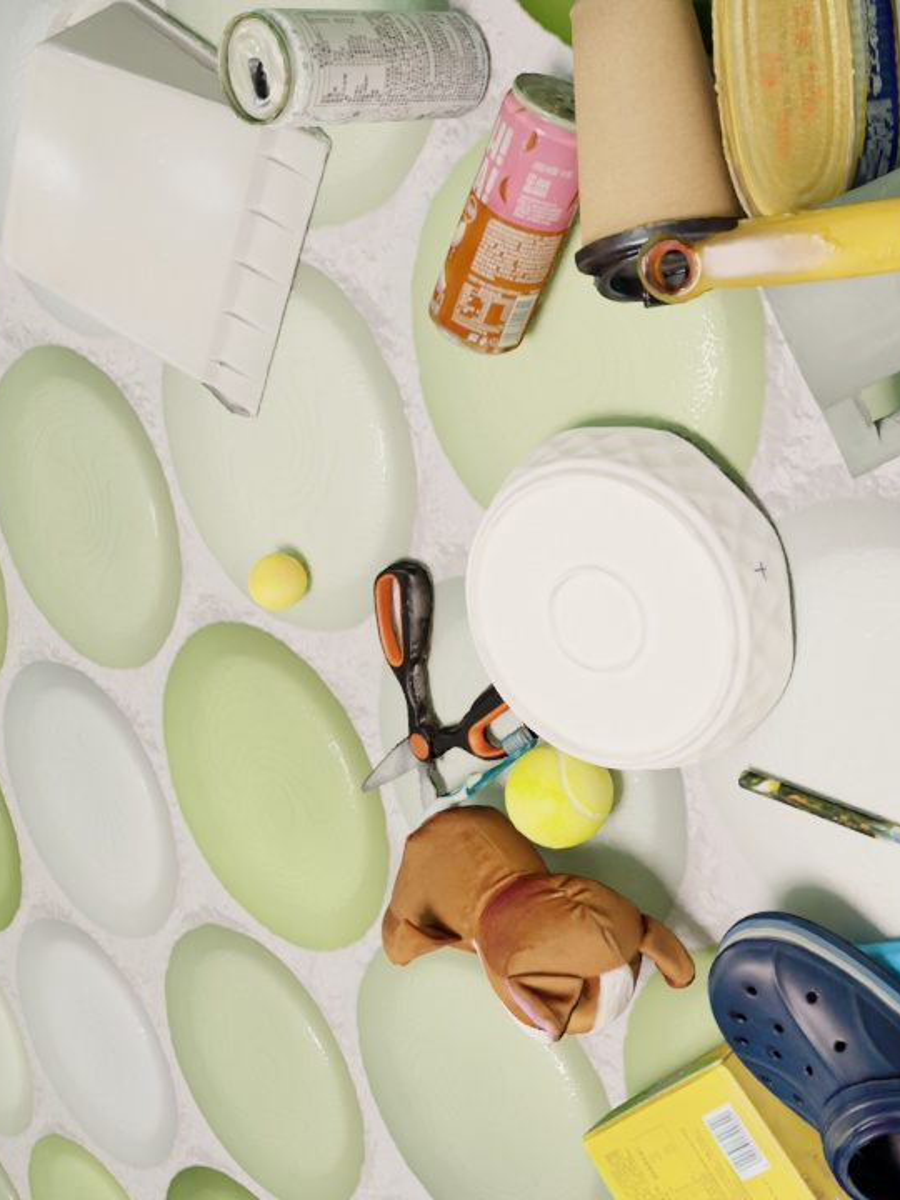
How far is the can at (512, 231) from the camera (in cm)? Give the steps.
Edge pixels: (565, 82), (469, 349)
Physical span parallel to the image plane ≈ 15.5 cm
Span in pixels = √((565 - 469)² + (349 - 82)²) = 284 px
Focal length ≈ 1530 px
Depth = focal length · physical span / span in pixels = 1530 · 15.5 / 284 = 83.5 cm
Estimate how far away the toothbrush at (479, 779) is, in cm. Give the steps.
Edge pixels: (427, 811), (534, 734)
Physical span parallel to the image plane ≈ 8.4 cm
Span in pixels = √((534 - 427)² + (811 - 734)²) = 132 px
Depth = focal length · physical span / span in pixels = 1530 · 8.4 / 132 = 97.4 cm
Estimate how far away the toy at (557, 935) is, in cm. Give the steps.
Edge pixels: (405, 842), (692, 983)
Physical span parallel to the image plane ≈ 19.5 cm
Span in pixels = √((692 - 405)² + (983 - 842)²) = 320 px
Depth = focal length · physical span / span in pixels = 1530 · 19.5 / 320 = 93.2 cm
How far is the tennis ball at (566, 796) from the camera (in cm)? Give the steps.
Edge pixels: (503, 796), (615, 796)
Physical span parallel to the image plane ≈ 6.8 cm
Span in pixels = 615 - 503 = 112 px
Depth = focal length · physical span / span in pixels = 1530 · 6.8 / 112 = 92.9 cm
